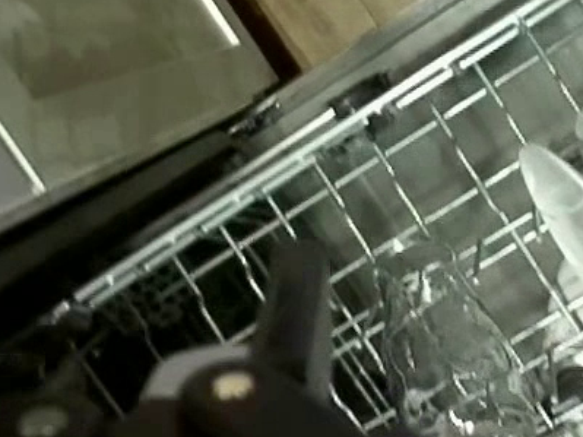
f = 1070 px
distance from camera to pixel column 53, row 431?
=> 0.110m
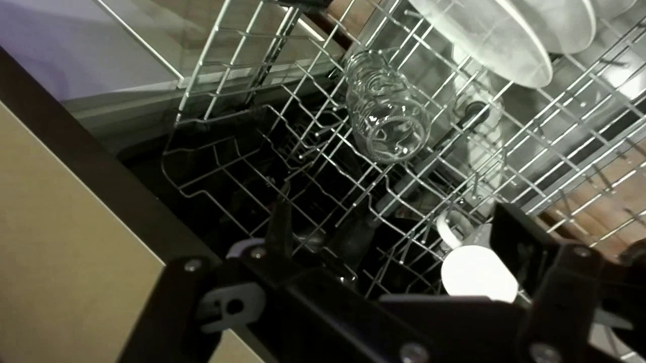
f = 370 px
distance from camera to pixel column 450, row 265?
=> 0.433m
